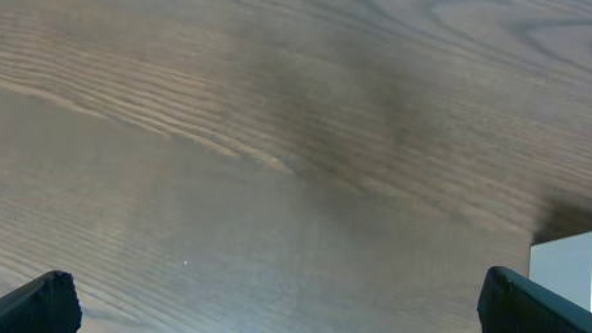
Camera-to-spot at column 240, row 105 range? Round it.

About 0.47 m

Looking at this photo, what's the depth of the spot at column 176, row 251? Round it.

About 0.42 m

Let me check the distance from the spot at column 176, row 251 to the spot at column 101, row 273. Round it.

About 0.08 m

